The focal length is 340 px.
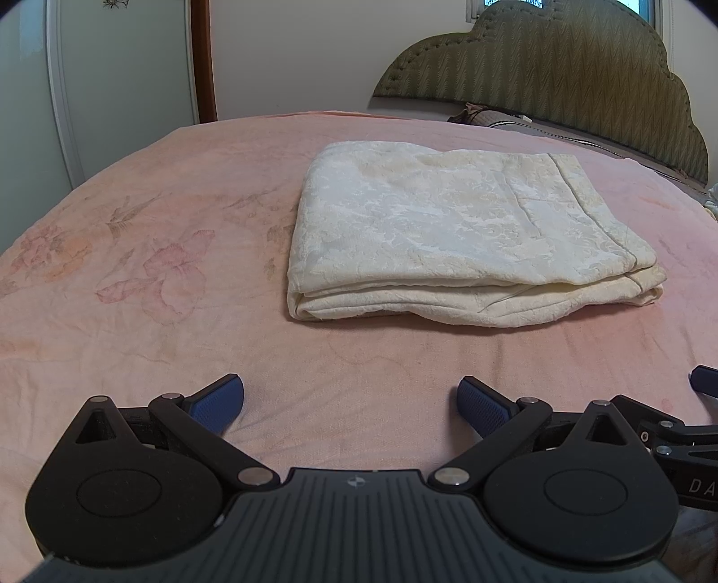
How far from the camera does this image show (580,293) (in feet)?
0.561

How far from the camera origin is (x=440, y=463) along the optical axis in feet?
0.383

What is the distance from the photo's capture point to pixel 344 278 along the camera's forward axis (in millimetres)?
159

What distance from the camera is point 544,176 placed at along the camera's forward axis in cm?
26.9

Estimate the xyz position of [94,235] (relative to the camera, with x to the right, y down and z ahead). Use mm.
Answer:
(-244, -60, 237)

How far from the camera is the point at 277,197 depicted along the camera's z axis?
0.291 m

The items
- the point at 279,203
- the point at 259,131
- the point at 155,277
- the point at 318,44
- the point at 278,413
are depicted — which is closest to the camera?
the point at 278,413

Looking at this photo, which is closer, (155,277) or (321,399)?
(321,399)

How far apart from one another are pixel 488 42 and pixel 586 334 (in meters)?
1.405

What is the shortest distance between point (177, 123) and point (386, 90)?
87.1 centimetres

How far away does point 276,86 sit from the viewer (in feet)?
3.976

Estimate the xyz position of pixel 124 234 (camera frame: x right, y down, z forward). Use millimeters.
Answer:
(-204, -58, 241)

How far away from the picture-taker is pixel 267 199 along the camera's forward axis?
0.286 m

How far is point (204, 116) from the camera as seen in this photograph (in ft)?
4.135

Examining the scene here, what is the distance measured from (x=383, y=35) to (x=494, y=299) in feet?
4.552

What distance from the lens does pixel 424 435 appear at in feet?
0.416

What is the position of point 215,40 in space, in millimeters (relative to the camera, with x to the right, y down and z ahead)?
(-619, -1149, 1045)

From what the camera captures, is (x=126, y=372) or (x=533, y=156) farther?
(x=533, y=156)

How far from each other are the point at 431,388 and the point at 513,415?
55mm

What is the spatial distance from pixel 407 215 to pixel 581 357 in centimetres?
14.0

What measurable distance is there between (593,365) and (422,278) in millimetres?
113

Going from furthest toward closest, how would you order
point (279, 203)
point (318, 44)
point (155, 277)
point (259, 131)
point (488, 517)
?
point (318, 44) > point (259, 131) > point (279, 203) > point (155, 277) > point (488, 517)

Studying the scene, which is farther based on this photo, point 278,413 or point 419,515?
point 278,413
